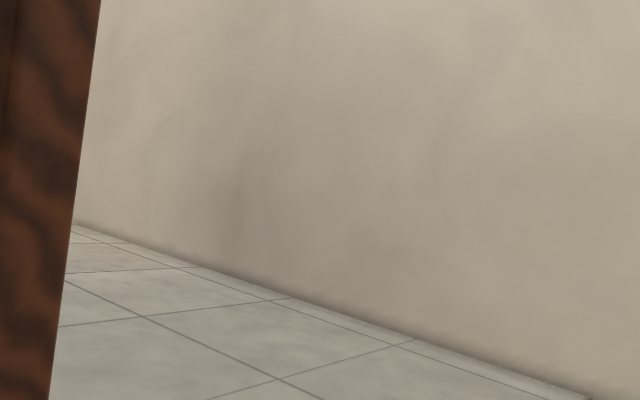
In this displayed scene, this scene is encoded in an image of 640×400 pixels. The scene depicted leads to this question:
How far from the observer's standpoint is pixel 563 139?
1153 millimetres

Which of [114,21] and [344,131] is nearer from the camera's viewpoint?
[344,131]

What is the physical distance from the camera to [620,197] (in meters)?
1.084

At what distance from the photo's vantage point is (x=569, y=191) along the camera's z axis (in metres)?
1.140

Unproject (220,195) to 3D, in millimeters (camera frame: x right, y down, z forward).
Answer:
(-305, -14, 1755)

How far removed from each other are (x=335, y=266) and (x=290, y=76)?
1.797 ft

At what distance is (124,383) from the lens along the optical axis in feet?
2.748

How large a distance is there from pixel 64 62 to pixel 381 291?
1.204 meters

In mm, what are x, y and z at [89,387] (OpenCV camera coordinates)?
(-324, 264, 806)

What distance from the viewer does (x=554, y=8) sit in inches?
46.36

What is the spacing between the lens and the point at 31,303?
254 mm

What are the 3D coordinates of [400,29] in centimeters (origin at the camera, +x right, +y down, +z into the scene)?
(19.6, -41.6, 139.8)

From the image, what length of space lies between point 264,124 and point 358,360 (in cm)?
79.9

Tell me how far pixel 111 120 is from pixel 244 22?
2.373 ft

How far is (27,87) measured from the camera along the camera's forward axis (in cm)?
23.9

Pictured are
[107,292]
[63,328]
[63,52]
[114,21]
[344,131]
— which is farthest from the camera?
[114,21]

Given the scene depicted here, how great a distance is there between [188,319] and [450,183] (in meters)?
0.647

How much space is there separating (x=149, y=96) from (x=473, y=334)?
1365 mm

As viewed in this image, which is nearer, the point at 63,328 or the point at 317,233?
the point at 63,328

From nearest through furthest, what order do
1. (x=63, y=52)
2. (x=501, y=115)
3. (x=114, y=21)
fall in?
(x=63, y=52), (x=501, y=115), (x=114, y=21)

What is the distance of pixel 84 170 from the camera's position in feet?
7.321

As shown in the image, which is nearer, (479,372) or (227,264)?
(479,372)

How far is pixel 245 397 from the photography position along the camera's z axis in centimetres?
85.4
